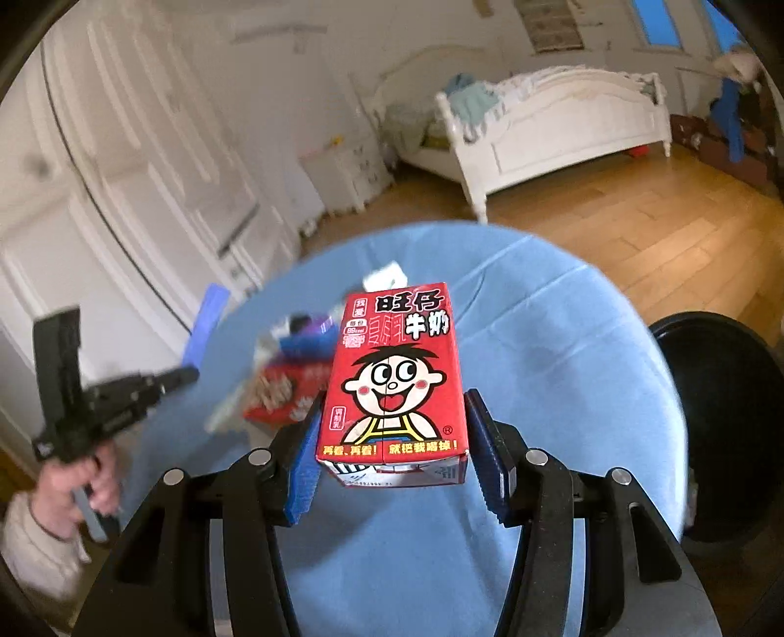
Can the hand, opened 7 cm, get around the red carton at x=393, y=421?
yes
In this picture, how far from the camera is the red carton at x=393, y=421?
~9.5 cm
